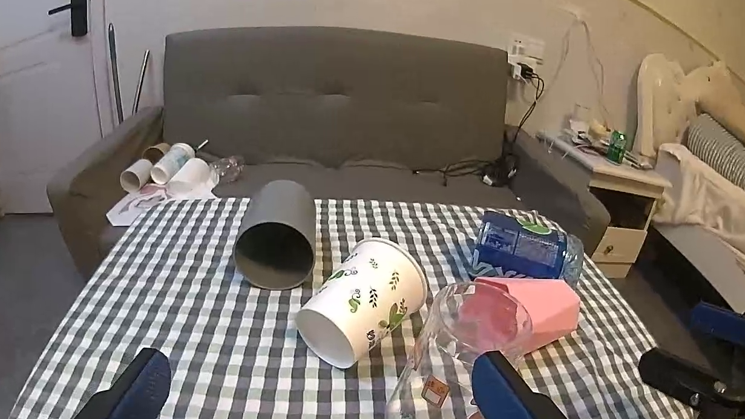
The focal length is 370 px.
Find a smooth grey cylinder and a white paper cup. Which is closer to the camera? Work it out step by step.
Smooth grey cylinder: pixel (278, 268), depth ≈ 35.4 cm
White paper cup: pixel (379, 285), depth ≈ 25.2 cm
Depths: 25.2 < 35.4
Answer: white paper cup
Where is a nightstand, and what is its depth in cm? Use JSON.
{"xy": [628, 192], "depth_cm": 96.0}
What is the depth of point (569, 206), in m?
0.801
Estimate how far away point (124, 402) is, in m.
0.076
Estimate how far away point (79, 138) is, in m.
1.281
